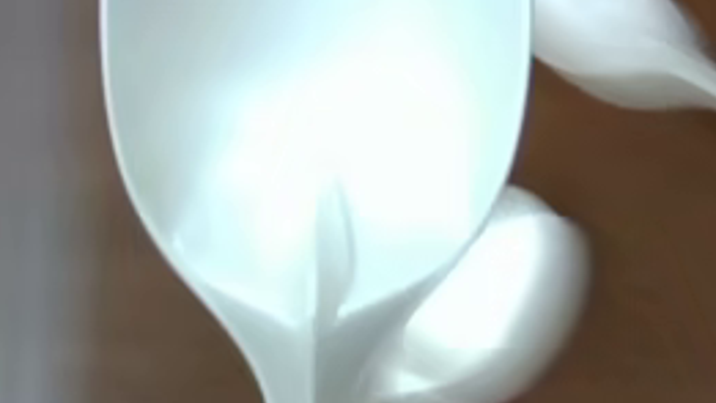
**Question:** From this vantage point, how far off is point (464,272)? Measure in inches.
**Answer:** 9.4 inches from the camera.

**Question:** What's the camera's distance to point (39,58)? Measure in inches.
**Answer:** Roughly 11.0 inches.

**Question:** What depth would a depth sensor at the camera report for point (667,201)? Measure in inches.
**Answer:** Maybe 9.7 inches.

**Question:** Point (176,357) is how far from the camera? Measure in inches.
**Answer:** I'd estimate 10.1 inches.

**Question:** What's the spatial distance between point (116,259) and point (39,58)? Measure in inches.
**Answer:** roughly 2.8 inches

